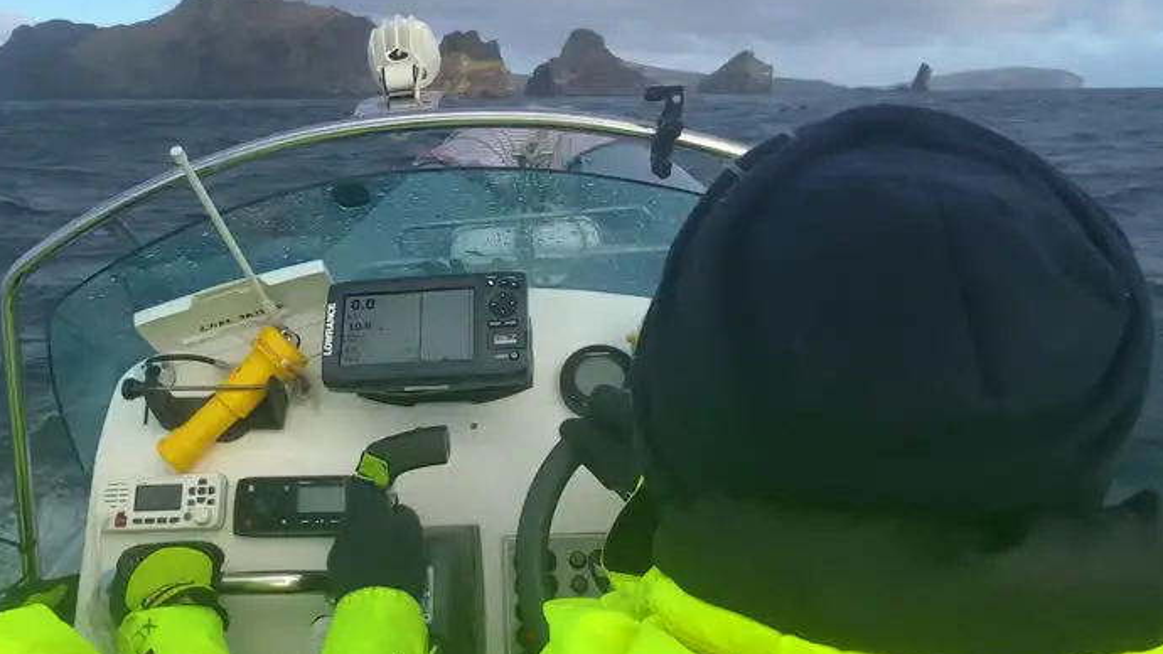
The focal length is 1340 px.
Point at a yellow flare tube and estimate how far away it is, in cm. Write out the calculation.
Position in the image: (235, 396)
Edge pixels: (167, 462), (292, 341)
Apparent size = sqrt((292 - 167)^2 + (462 - 341)^2) = 174 px
True size ≈ 20.0 cm
Depth = focal length * true size / apparent size = 1340 * 20.0 / 174 = 154.0 cm
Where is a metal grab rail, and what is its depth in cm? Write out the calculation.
Position in the image: (236, 162)
Edge pixels: (4, 356), (735, 142)
Apparent size = sqrt((735 - 4)^2 + (356 - 142)^2) = 762 px
True size ≈ 91.8 cm
Depth = focal length * true size / apparent size = 1340 * 91.8 / 762 = 161.4 cm
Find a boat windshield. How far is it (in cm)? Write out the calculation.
Position in the image: (373, 245)
Edge pixels: (49, 322), (696, 186)
Apparent size = sqrt((696 - 49)^2 + (322 - 186)^2) = 661 px
True size ≈ 88.2 cm
Depth = focal length * true size / apparent size = 1340 * 88.2 / 661 = 178.8 cm
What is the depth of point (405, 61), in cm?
169.8
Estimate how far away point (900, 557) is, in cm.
66.9
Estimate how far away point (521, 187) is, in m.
1.81
